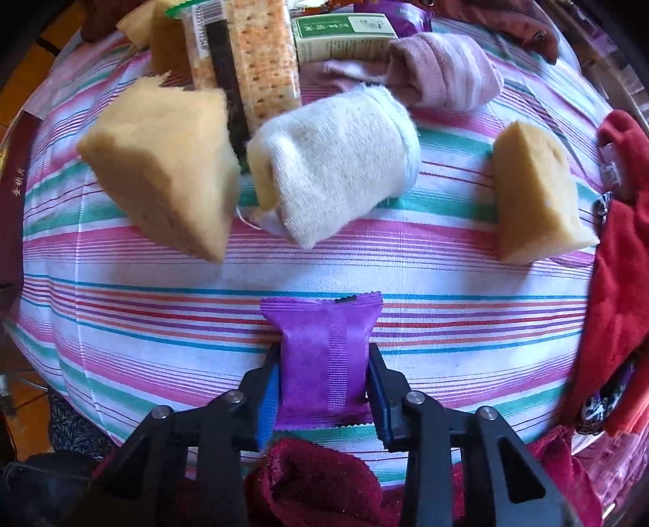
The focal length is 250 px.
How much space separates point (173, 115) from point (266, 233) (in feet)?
0.265

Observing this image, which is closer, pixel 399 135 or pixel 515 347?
pixel 399 135

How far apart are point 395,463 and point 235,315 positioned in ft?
0.504

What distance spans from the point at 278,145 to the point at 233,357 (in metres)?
0.118

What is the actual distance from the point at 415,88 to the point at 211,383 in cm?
23.1

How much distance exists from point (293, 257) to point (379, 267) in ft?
0.157

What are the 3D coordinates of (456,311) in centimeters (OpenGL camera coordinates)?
(8.4, -1.9, -13.8)

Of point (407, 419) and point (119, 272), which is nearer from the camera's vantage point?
point (407, 419)

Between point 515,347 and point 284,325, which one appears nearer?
point 284,325

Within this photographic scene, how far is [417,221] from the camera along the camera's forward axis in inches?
5.33

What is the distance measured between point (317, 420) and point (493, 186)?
0.180m

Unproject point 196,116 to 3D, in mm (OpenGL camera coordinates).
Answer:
(-50, 65, -73)

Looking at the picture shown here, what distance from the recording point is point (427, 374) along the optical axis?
0.141 metres

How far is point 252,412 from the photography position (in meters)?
0.069

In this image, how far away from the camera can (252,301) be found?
5.34 inches

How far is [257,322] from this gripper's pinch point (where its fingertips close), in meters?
0.041

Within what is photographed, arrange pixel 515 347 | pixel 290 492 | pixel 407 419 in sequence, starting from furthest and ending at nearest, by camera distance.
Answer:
pixel 515 347 > pixel 290 492 > pixel 407 419

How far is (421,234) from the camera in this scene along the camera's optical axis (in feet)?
0.445

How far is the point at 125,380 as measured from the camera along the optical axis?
140 millimetres

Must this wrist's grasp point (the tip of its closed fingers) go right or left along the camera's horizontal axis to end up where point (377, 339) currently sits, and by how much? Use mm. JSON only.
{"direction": "right", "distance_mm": 31}

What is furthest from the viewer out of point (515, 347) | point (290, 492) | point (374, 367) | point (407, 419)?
point (515, 347)

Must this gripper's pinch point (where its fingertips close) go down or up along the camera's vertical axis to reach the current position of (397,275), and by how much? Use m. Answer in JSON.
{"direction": "up", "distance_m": 0.040}

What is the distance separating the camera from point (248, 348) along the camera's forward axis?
13.7 cm

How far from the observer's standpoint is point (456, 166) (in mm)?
133

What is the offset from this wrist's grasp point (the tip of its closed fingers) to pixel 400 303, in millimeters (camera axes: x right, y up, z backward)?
(44, 24, -8)

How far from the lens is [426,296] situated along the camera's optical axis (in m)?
0.138

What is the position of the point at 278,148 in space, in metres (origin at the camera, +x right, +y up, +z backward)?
(-0.018, 0.055, -0.091)
